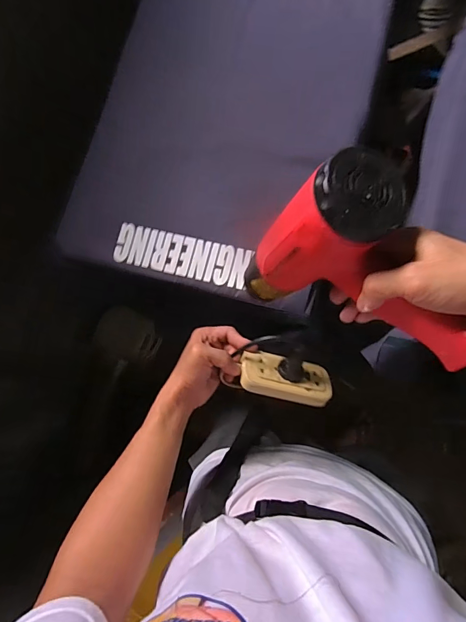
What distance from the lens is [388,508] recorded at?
1.614 ft

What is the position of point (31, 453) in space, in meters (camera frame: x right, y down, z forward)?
(-0.568, 0.403, 1.073)

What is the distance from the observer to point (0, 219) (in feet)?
3.103

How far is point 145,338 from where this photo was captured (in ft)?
4.613

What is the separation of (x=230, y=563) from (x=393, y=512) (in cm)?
30.0

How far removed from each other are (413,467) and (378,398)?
0.820 feet

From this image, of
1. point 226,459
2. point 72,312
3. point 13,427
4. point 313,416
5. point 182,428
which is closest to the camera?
point 182,428

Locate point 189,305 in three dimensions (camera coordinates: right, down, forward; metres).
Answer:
(-0.161, -0.021, 1.411)

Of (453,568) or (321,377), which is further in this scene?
(453,568)

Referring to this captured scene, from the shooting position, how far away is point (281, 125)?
61.7 cm

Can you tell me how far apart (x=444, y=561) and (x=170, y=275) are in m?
1.327

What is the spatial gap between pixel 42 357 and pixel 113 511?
33.65 inches

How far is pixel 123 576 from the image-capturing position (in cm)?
36.2

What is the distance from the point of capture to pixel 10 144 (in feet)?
3.074

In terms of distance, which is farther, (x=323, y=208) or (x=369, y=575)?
(x=369, y=575)

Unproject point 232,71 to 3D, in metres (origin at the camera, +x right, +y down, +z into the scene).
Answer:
(0.000, -0.391, 0.619)

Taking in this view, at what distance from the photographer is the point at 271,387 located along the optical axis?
1.552 ft

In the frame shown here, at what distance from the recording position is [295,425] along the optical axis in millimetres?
1403

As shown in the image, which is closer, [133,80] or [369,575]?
[369,575]

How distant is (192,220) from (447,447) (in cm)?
117.7

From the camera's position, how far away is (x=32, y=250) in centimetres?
104.0

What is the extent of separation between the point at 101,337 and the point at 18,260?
41.6cm

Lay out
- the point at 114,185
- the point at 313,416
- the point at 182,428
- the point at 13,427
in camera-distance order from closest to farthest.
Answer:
the point at 182,428, the point at 114,185, the point at 13,427, the point at 313,416
